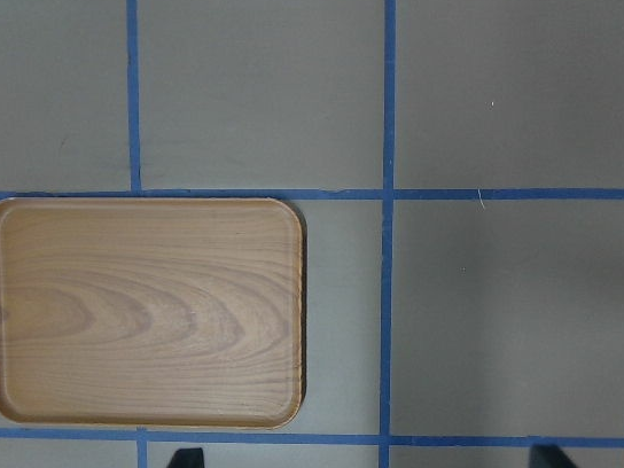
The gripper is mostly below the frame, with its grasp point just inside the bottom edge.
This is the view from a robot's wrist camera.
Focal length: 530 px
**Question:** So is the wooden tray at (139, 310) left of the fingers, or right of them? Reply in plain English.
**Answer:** Hmm, left.

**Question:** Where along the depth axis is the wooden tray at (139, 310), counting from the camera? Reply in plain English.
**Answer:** Roughly 52.3 cm from the viewpoint.

